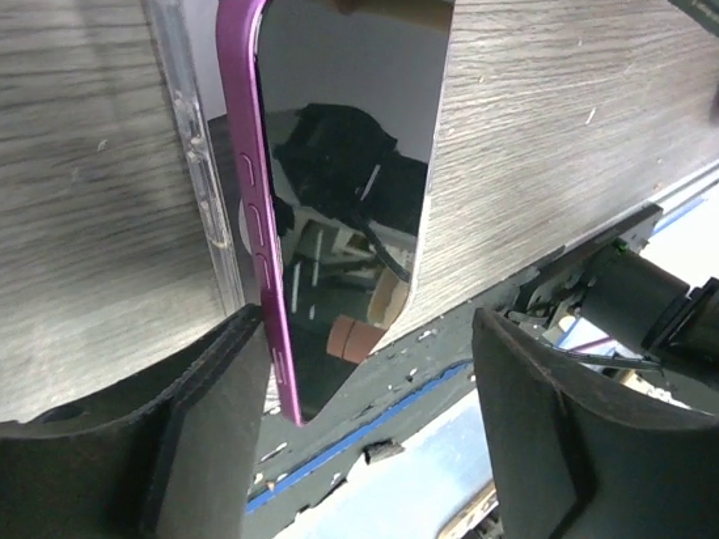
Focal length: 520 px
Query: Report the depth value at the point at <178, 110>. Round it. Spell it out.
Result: eleven centimetres
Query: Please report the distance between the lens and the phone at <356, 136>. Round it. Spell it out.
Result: twelve centimetres
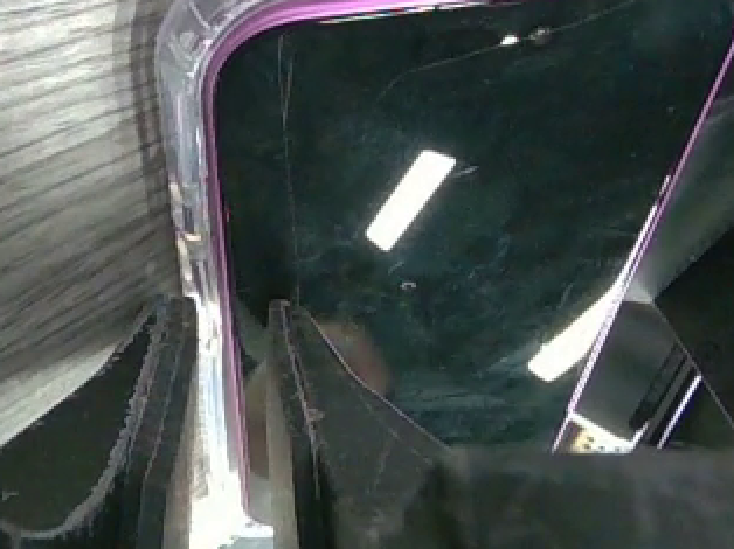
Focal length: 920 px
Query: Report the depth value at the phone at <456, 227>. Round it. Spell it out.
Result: fifteen centimetres
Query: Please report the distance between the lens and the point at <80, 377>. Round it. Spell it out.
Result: fourteen centimetres
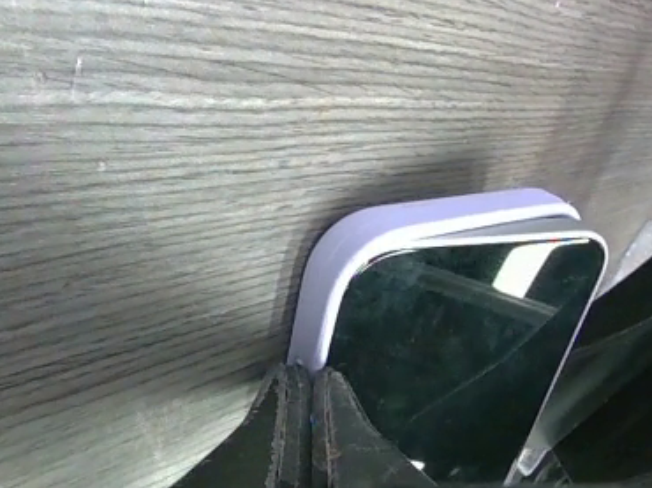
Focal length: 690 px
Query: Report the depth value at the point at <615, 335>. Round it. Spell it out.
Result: twenty-one centimetres
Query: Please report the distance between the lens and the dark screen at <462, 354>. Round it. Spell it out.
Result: seventeen centimetres
